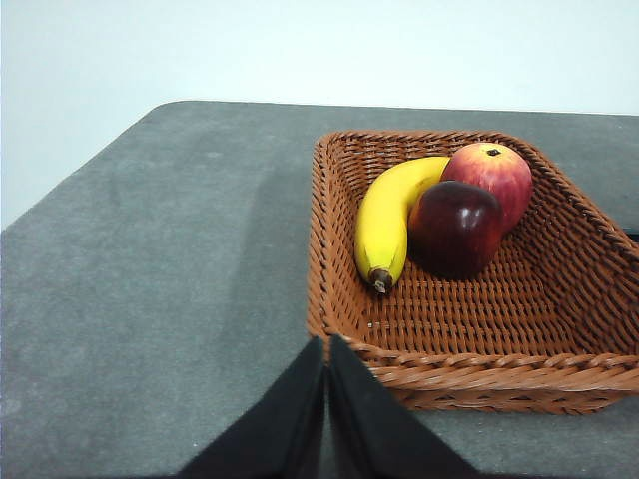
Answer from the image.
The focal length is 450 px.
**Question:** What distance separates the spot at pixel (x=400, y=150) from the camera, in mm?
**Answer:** 431

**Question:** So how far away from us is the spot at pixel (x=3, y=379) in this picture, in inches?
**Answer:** 10.0

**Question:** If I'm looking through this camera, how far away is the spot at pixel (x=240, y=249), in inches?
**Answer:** 14.6

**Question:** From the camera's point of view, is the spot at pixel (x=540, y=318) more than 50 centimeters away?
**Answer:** No.

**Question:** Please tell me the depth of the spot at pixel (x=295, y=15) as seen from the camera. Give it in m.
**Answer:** 0.644

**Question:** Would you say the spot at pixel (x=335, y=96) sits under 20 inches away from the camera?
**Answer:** No.

